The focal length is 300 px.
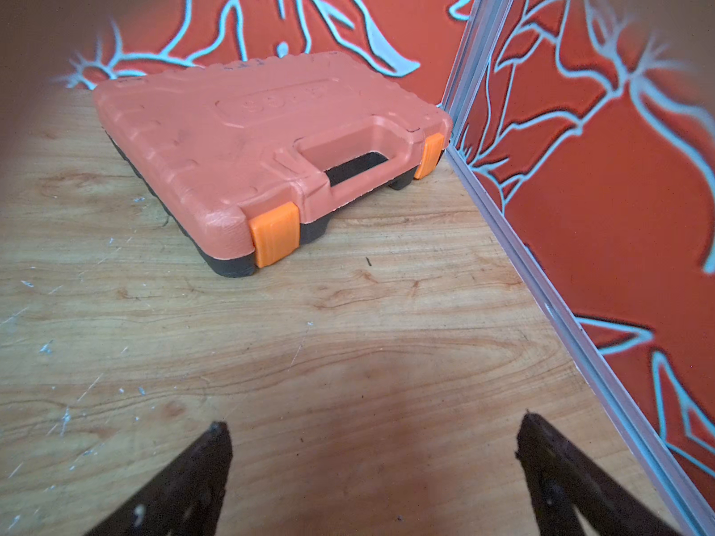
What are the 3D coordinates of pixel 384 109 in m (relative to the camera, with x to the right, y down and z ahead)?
(0.027, -0.146, 0.292)

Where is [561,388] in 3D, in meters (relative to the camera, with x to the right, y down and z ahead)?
(0.144, 0.079, 0.204)

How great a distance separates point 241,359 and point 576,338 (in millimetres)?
310

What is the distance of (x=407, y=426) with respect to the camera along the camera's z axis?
0.580 feet

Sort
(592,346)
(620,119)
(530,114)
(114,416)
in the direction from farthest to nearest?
(530,114) > (592,346) > (620,119) > (114,416)

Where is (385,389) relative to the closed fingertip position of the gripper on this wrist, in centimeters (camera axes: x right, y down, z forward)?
(1.1, 2.2, 9.2)

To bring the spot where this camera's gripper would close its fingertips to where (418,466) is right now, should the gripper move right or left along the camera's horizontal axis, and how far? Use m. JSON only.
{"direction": "right", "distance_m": 0.028}

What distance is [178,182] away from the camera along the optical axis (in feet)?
0.631

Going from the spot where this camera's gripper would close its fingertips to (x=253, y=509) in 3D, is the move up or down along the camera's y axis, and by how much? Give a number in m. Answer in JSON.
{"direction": "down", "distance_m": 0.057}

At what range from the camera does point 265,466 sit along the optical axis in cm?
15.7

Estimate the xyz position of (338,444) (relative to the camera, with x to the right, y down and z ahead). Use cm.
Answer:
(-1.0, 9.0, 16.7)

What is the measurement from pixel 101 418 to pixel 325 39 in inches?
16.83

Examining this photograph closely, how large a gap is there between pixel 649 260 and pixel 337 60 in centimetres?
37.1

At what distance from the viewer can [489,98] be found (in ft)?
1.346

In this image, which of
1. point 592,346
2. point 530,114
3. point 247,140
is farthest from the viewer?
point 530,114

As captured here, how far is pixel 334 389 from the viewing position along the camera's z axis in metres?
0.184

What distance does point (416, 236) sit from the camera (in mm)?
279

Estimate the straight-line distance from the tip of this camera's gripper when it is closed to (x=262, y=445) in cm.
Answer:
9.4

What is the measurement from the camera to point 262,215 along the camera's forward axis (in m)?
0.199

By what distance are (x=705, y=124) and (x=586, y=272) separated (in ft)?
0.452

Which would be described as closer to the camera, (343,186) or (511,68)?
(343,186)

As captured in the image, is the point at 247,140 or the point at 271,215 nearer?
the point at 271,215

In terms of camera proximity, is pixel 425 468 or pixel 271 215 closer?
pixel 425 468

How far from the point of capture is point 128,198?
25.6 centimetres

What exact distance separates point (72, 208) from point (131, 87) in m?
0.100

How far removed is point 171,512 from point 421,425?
5.40 inches

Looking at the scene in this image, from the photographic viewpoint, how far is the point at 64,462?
5.85 inches
